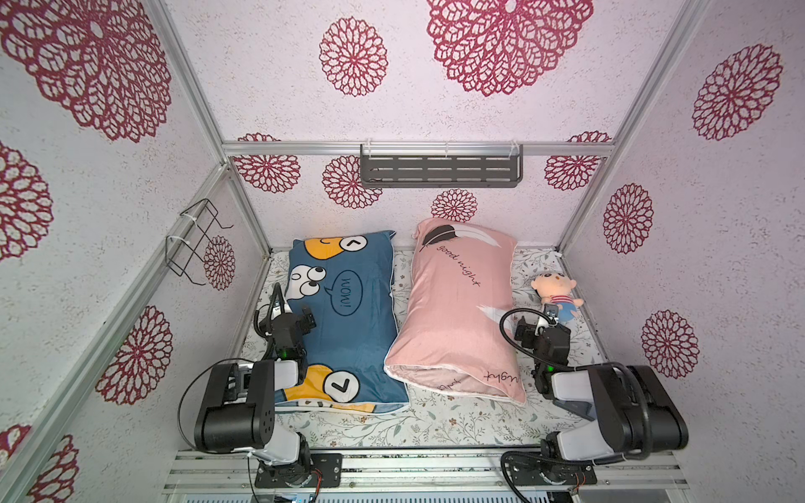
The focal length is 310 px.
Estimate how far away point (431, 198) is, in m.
1.119
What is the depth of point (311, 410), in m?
0.847
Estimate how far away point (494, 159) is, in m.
1.005
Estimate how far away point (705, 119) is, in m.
0.695
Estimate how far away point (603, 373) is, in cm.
50.1
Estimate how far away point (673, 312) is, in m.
0.781
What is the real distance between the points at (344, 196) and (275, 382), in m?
0.753
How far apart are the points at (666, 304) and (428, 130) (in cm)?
79.7
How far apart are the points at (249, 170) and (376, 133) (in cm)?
43.8
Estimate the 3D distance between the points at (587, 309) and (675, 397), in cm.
38.5
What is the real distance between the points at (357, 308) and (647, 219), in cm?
86.2
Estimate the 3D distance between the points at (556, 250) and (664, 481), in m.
0.796
